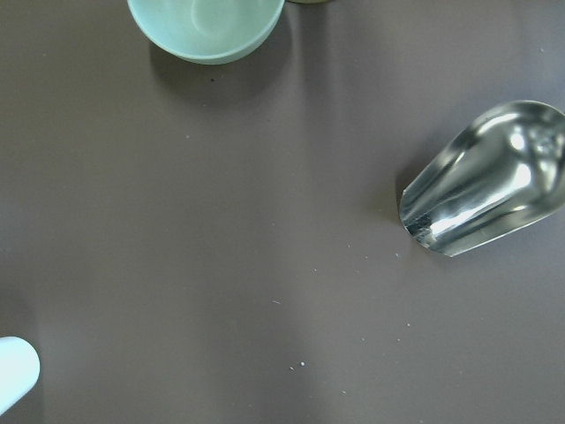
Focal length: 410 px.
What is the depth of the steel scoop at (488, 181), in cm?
34.4
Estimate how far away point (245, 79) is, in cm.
38.4
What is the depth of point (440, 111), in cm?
37.1
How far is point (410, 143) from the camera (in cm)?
37.2
